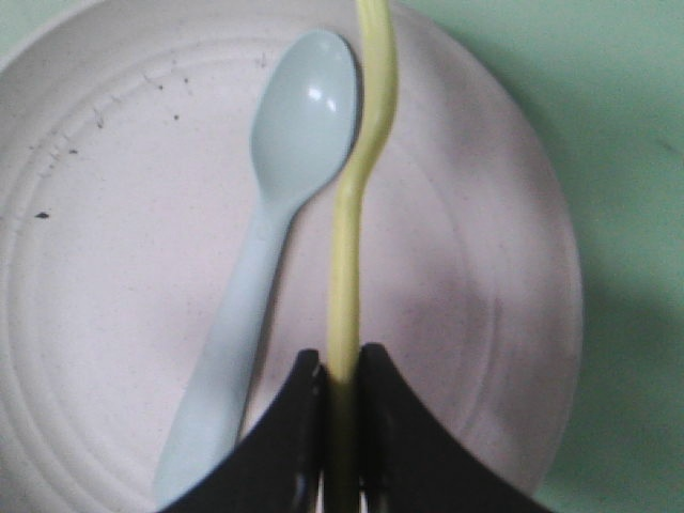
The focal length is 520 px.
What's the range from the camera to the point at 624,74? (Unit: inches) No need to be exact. 7 in
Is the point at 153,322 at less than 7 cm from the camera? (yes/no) no
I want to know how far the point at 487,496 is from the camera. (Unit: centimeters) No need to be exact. 6 cm
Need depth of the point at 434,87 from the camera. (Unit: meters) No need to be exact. 0.16 m
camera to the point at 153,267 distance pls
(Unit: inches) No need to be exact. 7 in
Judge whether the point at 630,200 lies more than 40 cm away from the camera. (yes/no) no
